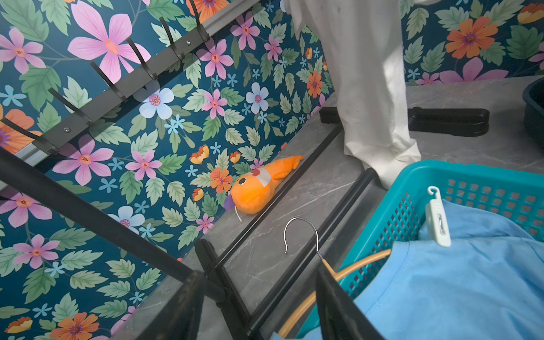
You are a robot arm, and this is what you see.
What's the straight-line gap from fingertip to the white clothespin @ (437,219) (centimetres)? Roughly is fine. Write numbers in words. Twenty-six centimetres.
